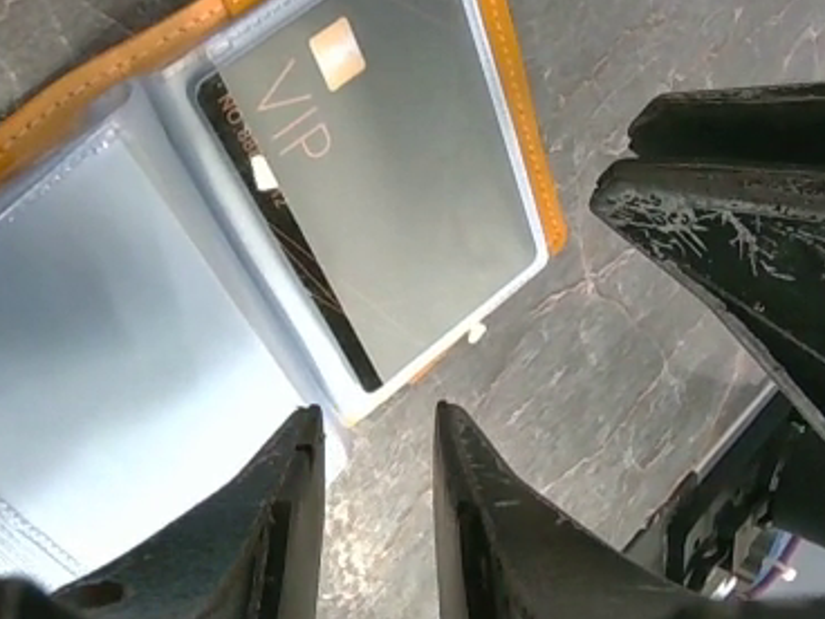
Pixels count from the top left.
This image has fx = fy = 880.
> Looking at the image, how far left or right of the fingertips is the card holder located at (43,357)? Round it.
left: 2 in
